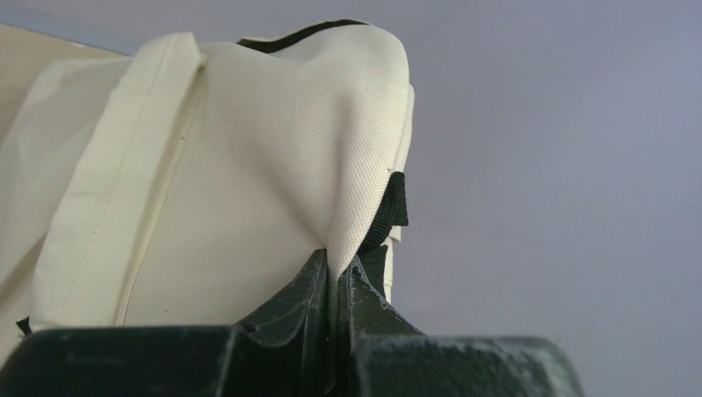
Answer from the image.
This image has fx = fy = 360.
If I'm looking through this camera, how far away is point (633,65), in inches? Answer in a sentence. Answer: Its depth is about 17.6 inches.
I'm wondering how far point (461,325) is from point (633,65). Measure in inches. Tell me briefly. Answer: ~17.9 inches
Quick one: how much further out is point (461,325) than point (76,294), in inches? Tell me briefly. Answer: 17.6 inches behind.
